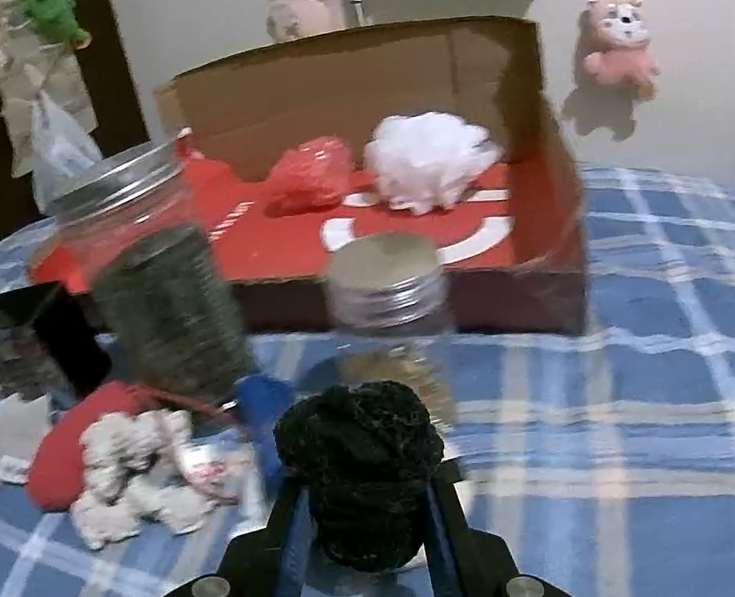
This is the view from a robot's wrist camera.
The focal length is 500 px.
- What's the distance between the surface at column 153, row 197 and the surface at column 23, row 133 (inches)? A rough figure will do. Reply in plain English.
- The straight-line distance between the surface at column 153, row 197 and the surface at column 23, row 133 is 49 inches.
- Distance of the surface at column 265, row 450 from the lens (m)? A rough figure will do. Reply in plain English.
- The range from the camera to the surface at column 265, row 450 is 0.17 meters.
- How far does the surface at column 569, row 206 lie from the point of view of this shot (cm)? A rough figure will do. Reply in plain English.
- The depth of the surface at column 569, row 206 is 22 centimeters.
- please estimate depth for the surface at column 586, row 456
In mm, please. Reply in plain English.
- The distance from the camera to the surface at column 586, row 456 is 171 millimeters.
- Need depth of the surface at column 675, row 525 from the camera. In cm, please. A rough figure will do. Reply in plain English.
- Measured from the camera, the surface at column 675, row 525 is 14 centimeters away.
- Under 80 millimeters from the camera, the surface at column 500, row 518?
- No
